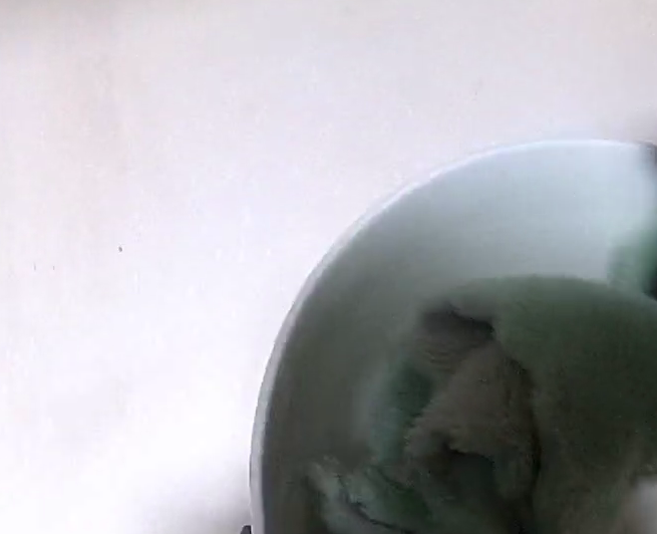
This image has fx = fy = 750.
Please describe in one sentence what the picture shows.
The picture shows a round, pale container holding a fuzzy green and greyish item, set against a plain whitish surface.
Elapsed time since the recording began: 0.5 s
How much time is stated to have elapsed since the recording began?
0.5 seconds
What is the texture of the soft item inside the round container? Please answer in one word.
Fuzzy
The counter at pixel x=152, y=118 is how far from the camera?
I'd say 25.6 cm.
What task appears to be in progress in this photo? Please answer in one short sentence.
A soft item appears to be being placed into or taken out of a round container.
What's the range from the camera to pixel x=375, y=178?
About 24.1 cm.
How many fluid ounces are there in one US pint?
16 fluid ounces
